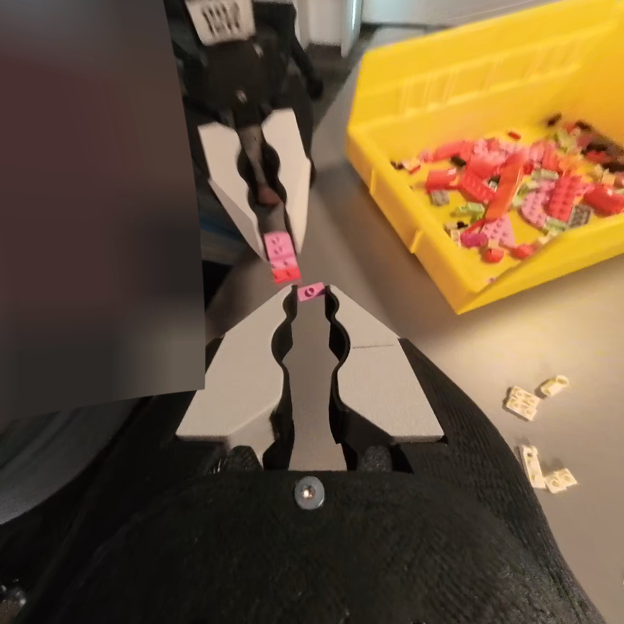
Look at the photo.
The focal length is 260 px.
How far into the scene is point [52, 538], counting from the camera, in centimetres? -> 24.0 centimetres
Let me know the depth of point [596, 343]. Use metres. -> 0.196 metres
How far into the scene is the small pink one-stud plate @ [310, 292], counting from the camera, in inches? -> 5.9 inches
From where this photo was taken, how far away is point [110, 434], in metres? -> 0.260 metres
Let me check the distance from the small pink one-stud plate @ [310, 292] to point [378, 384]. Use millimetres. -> 82 millimetres
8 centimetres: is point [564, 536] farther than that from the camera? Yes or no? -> Yes
